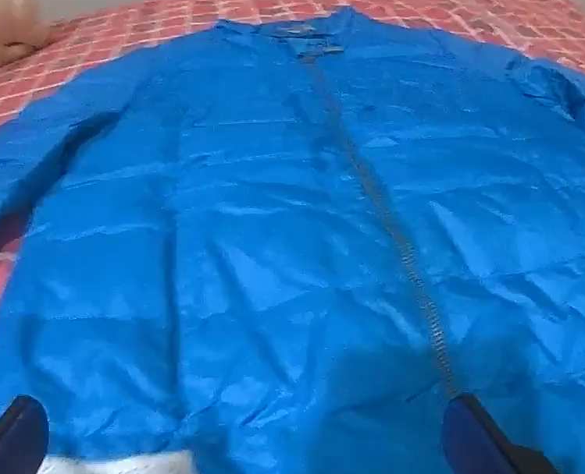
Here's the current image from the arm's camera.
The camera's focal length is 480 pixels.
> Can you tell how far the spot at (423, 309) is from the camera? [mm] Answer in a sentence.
The distance between the lens and the spot at (423, 309) is 228 mm.
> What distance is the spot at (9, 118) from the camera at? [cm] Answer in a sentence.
The z-distance from the camera to the spot at (9, 118) is 45.9 cm.
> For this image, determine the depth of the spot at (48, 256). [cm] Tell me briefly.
The spot at (48, 256) is at a depth of 25.9 cm.
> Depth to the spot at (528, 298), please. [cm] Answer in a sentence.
The distance between the lens and the spot at (528, 298) is 23.2 cm.
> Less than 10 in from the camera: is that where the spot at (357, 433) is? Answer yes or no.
yes
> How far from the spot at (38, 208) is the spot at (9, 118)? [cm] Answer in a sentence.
In the real scene, the spot at (9, 118) and the spot at (38, 208) are separated by 24.3 cm, point to point.
